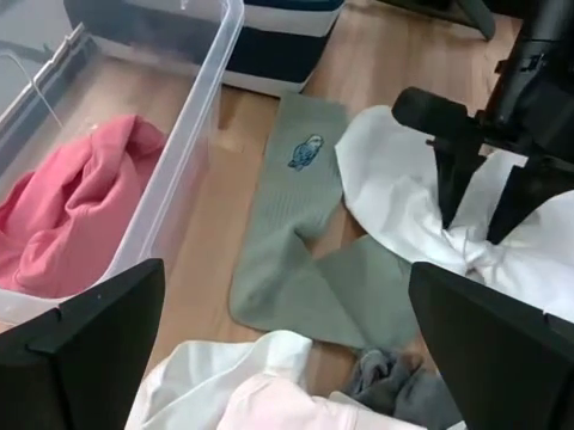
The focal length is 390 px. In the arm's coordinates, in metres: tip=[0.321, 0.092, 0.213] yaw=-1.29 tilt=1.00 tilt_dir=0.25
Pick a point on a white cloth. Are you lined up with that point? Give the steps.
White cloth: at (554, 266)
Going straight down, the gripper lands at: (261, 417)
Error right in the image ≈ 0.248 m
Error up in the image ≈ 0.113 m
Image right, in the arm's axes = (cos(yaw), sin(yaw)) = (cos(-1.29), sin(-1.29)) = (0.277, -0.961)
Image up, in the arm's axes = (-sin(yaw), cos(yaw)) = (0.961, 0.277)
Move = error right × image right + error up × image up = 0.248 × (0.277, -0.961) + 0.113 × (0.961, 0.277) = (0.177, -0.207) m
Goal = tip + move = (0.321, 0.092) + (0.177, -0.207) = (0.498, -0.115) m
Distance to move = √(0.177² + (-0.207)²) = 0.272 m
Lined up (within 0.02 m)? 0.272 ≥ 0.02, so no
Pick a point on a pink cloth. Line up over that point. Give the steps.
Pink cloth: at (61, 256)
Going straight down, the gripper lands at: (261, 417)
Error right in the image ≈ -0.140 m
Error up in the image ≈ 0.088 m
Image right, in the arm's axes = (cos(yaw), sin(yaw)) = (cos(-1.29), sin(-1.29)) = (0.277, -0.961)
Image up, in the arm's axes = (-sin(yaw), cos(yaw)) = (0.961, 0.277)
Move = error right × image right + error up × image up = -0.140 × (0.277, -0.961) + 0.088 × (0.961, 0.277) = (0.046, 0.159) m
Goal = tip + move = (0.321, 0.092) + (0.046, 0.159) = (0.367, 0.251) m
Distance to move = √(0.046² + 0.159²) = 0.166 m
Already lined up (within 0.02 m)? 0.166 ≥ 0.02, so no
